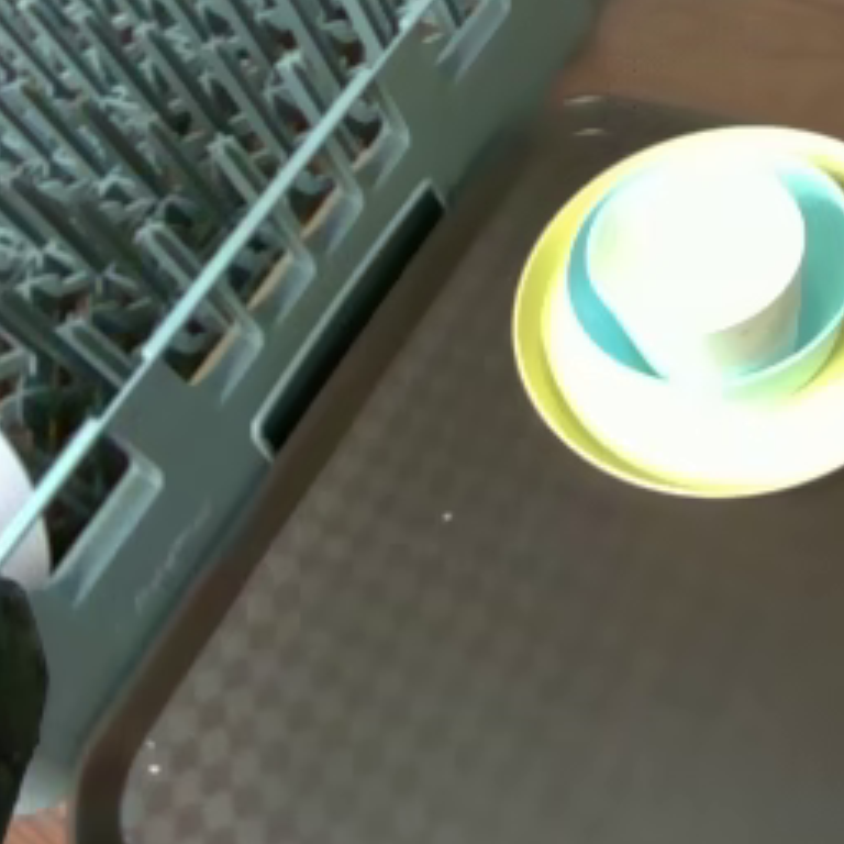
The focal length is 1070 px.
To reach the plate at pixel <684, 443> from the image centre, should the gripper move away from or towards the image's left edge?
away from
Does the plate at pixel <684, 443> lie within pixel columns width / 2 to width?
yes
